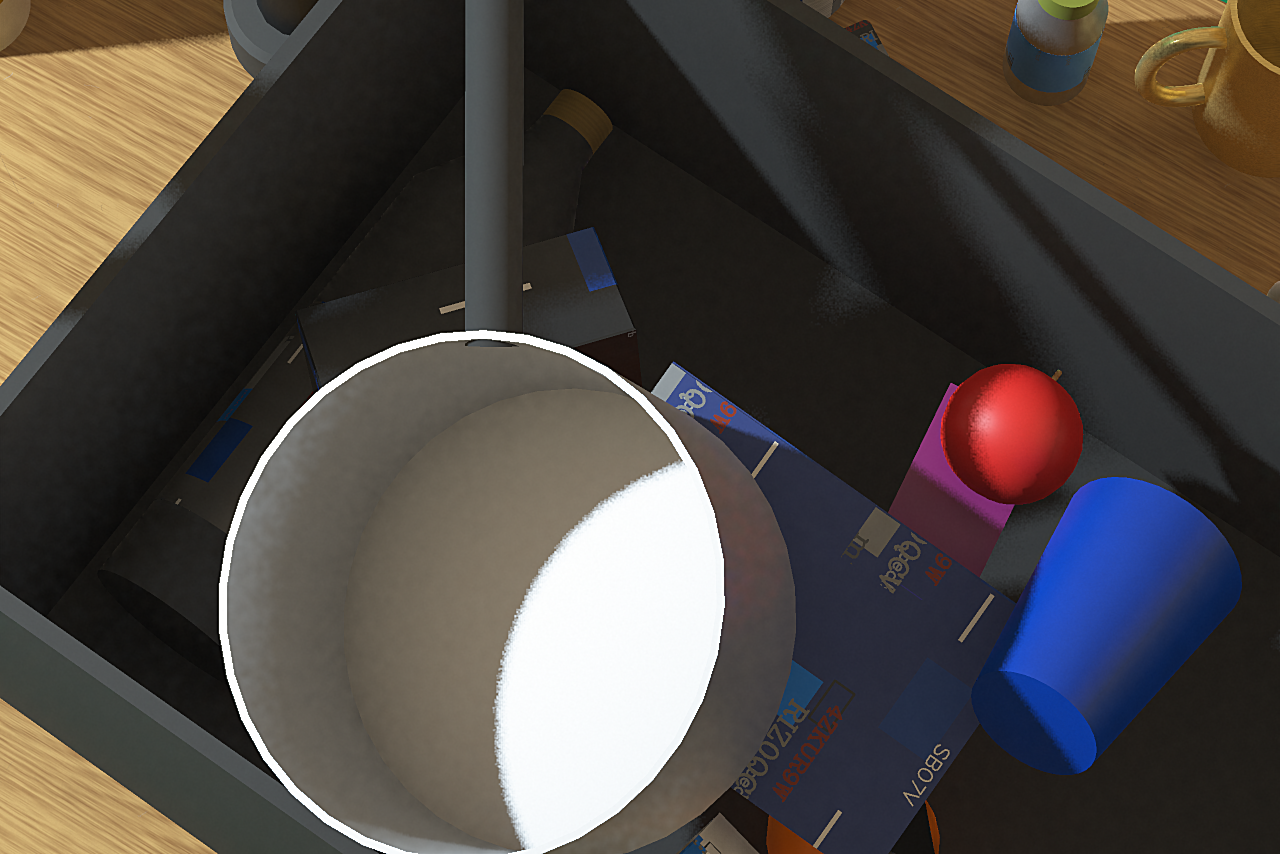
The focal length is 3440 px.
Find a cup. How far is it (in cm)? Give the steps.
Position in the image: (1104, 622)
Opposite edges: (1039, 769), (1181, 498)
Size in pixels = √((1181 − 1039)² + (769 − 498)²) = 306 px
Actual size ≈ 12.1 cm
Depth = focal length × actual size ÷ size in pixels = 3440 × 12.1 ÷ 306 = 136.0 cm
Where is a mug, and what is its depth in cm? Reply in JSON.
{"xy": [1228, 85], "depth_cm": 159.4}
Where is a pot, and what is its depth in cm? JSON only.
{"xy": [503, 572], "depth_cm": 139.2}
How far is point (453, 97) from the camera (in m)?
1.64
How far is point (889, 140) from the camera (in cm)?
147.0
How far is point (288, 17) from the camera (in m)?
1.61
